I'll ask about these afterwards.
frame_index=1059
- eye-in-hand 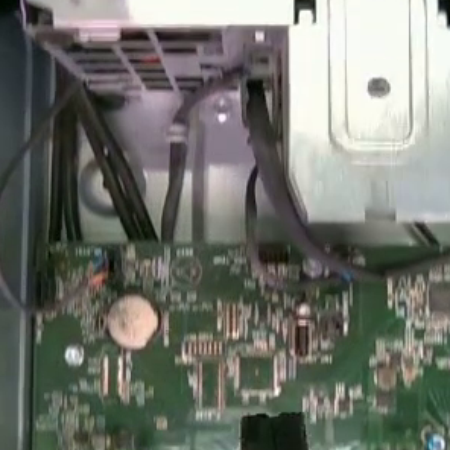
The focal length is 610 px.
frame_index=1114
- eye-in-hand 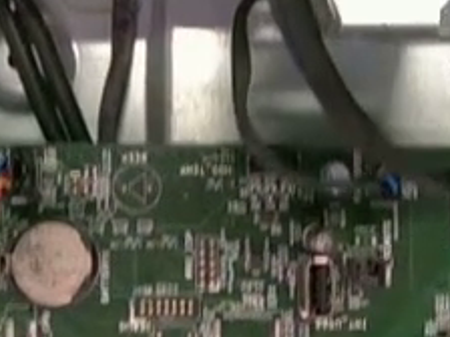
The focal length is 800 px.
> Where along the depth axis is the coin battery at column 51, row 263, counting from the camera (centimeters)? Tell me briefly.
Depth: 19.6 centimeters.
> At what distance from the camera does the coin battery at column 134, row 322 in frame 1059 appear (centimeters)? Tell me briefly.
Its depth is about 23.5 centimeters.
